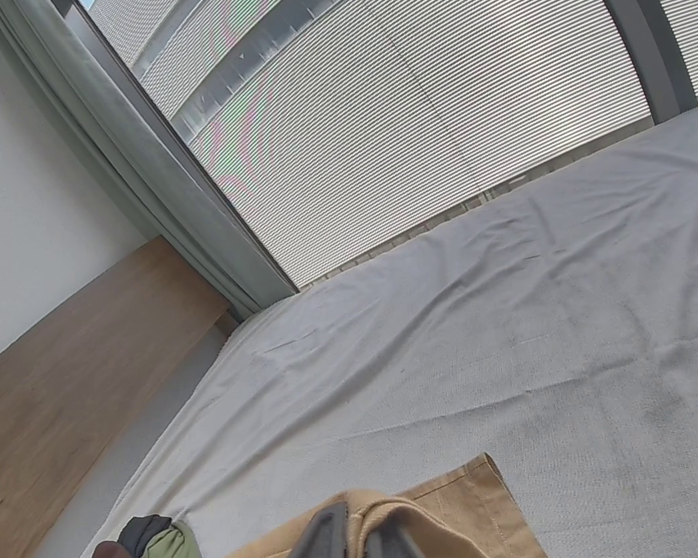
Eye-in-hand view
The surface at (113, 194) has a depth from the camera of 113.9 cm.
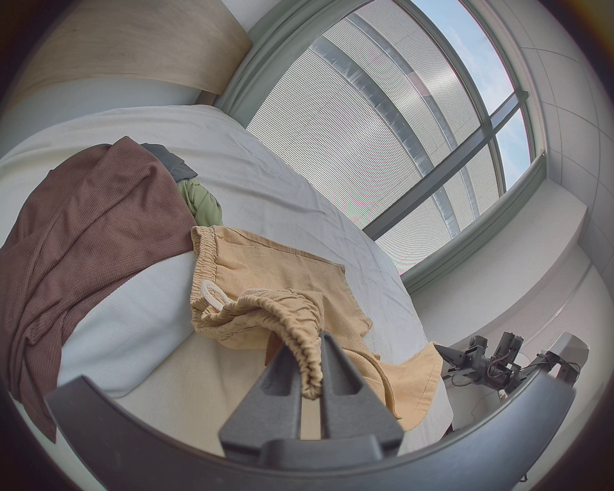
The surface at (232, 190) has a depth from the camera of 40.1 cm.
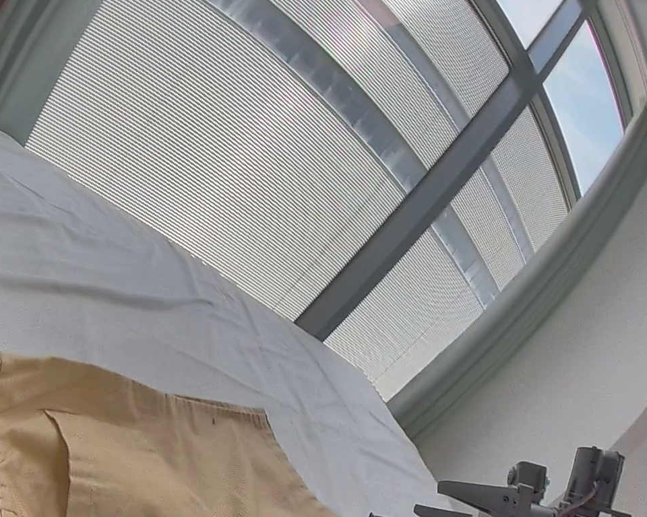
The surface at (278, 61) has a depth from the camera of 110.8 cm.
